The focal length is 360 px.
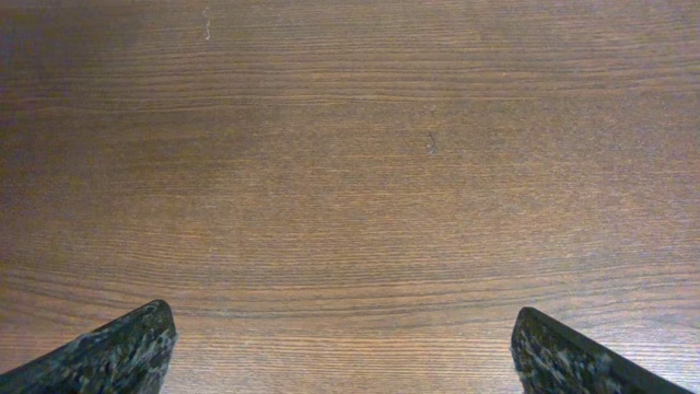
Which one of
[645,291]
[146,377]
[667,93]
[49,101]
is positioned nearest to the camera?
[146,377]

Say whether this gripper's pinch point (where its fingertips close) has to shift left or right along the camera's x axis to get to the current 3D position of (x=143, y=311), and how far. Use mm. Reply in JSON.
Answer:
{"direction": "left", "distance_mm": 47}

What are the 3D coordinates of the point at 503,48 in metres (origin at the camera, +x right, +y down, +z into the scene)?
(0.123, -0.119, 0.283)

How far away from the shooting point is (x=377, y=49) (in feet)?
0.951

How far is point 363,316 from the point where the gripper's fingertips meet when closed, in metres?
0.163

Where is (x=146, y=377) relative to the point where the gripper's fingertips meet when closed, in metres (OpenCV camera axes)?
(-0.046, 0.008, -0.014)

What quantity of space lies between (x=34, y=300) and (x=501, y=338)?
0.345m

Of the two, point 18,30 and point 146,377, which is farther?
point 18,30

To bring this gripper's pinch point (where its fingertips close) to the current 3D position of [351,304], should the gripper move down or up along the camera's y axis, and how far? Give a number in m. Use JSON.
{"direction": "down", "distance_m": 0.042}

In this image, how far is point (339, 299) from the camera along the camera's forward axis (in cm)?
25.3

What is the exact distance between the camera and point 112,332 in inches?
2.82

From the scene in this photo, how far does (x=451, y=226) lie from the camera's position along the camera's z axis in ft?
0.846

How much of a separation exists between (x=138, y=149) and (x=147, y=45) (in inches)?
3.74

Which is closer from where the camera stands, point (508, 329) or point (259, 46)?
point (508, 329)

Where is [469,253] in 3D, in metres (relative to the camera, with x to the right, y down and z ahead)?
(0.085, 0.040, 0.253)

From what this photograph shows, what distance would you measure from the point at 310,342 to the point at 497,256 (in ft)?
0.476

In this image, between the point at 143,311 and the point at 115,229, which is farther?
the point at 115,229

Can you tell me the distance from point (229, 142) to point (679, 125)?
34.2 centimetres

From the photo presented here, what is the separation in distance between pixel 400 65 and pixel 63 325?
1.069ft

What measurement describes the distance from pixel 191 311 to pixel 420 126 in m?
0.219

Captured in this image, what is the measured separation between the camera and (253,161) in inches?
10.93

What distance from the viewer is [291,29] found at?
0.299 meters

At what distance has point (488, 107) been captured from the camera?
0.899 ft

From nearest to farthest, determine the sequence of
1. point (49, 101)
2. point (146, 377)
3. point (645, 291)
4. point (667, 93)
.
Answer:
point (146, 377) < point (645, 291) < point (667, 93) < point (49, 101)

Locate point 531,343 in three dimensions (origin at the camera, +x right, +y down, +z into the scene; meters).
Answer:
(0.045, 0.037, 0.089)

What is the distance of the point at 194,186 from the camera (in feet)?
0.908

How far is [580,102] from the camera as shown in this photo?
27.0cm
